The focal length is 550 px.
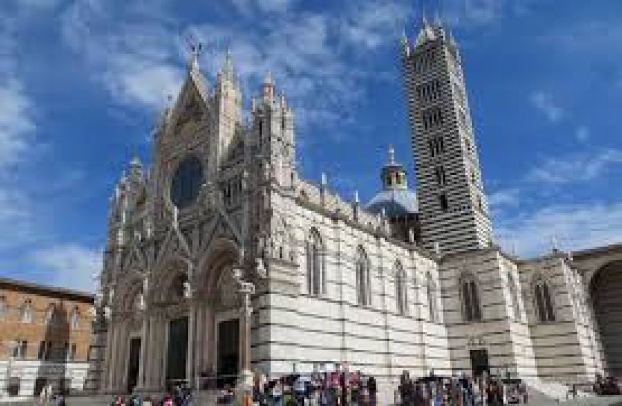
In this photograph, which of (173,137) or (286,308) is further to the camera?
(173,137)

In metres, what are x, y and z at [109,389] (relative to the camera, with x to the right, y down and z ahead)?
(-10.34, 9.54, 28.03)

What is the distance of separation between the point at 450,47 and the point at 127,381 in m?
34.3

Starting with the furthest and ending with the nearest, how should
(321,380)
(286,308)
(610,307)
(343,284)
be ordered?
(610,307)
(343,284)
(286,308)
(321,380)

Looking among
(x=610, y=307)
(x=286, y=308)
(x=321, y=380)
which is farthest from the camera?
(x=610, y=307)

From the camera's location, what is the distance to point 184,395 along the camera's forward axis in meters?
20.6

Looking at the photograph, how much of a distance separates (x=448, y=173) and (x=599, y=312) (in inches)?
596

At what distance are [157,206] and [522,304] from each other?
76.7ft

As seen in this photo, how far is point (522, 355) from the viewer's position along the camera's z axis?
3191 centimetres

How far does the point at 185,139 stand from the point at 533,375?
24.6 meters

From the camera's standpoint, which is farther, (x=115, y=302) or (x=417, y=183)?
(x=417, y=183)

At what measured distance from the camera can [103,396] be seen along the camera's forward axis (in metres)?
27.3

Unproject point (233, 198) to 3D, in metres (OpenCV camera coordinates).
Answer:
(-3.67, -0.19, 25.92)

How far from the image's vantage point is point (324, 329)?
79.6 ft

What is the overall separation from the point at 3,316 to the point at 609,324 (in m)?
41.3

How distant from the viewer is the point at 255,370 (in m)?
20.9

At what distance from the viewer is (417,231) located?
43406 mm

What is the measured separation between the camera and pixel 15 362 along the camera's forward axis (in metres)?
34.7

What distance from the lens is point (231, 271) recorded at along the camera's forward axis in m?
25.0

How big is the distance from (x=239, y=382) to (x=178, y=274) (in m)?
9.75

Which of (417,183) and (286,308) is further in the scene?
(417,183)

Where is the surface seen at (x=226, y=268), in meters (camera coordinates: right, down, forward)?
(-3.89, 3.00, 25.23)

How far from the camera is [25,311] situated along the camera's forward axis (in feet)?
119
